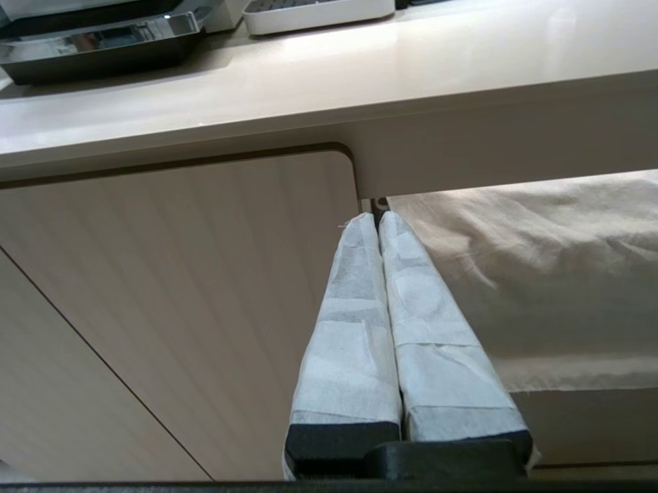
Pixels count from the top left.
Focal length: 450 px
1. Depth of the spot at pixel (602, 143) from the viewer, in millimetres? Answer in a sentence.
The distance from the camera to the spot at pixel (602, 143) is 407 millimetres.
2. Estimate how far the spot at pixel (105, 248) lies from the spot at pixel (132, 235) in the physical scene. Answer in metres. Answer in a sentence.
The direct distance between the spot at pixel (132, 235) and the spot at pixel (105, 248) works out to 0.043 metres.
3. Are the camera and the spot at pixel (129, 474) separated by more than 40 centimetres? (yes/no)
Yes
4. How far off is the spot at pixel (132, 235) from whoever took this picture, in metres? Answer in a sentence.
The distance between the lens and the spot at pixel (132, 235) is 0.489 metres.
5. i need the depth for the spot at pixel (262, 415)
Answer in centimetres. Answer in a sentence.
The spot at pixel (262, 415) sits 76.4 centimetres from the camera.
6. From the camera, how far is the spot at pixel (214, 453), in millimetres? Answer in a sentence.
The distance from the camera to the spot at pixel (214, 453) is 885 millimetres.
